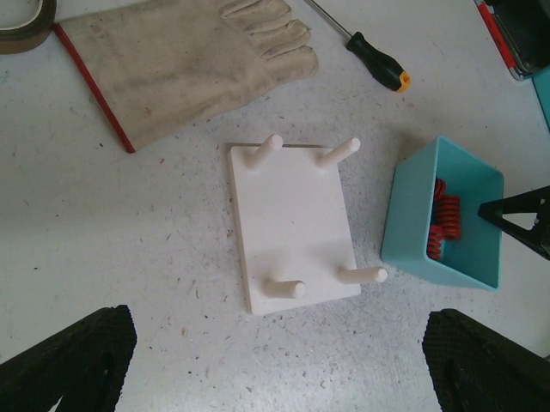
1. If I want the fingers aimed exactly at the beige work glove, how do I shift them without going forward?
10.7 centimeters left, 6.1 centimeters up
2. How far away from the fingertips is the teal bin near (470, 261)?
35.7 centimeters
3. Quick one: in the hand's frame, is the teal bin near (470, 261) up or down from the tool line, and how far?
14.4 centimeters down
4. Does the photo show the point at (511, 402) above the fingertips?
no
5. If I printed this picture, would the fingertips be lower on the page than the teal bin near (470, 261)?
yes
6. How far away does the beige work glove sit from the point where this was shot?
31.2 centimeters
